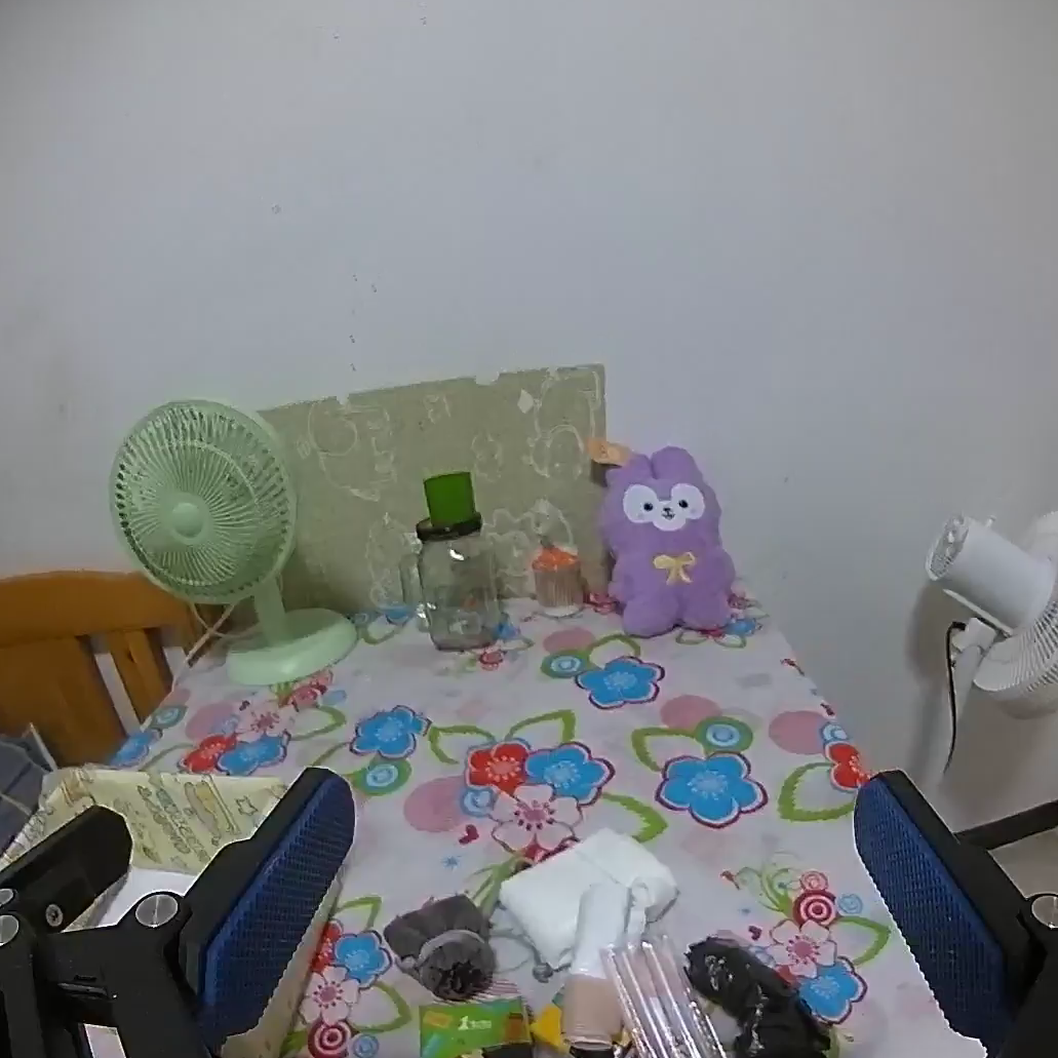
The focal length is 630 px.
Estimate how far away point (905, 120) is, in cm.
58.5
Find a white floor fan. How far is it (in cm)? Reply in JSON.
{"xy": [1049, 601], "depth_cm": 63.1}
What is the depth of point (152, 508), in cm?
49.8
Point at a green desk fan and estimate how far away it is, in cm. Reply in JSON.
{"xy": [199, 476], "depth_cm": 50.0}
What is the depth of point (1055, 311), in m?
0.692
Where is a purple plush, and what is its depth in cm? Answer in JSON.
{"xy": [661, 513], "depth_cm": 68.3}
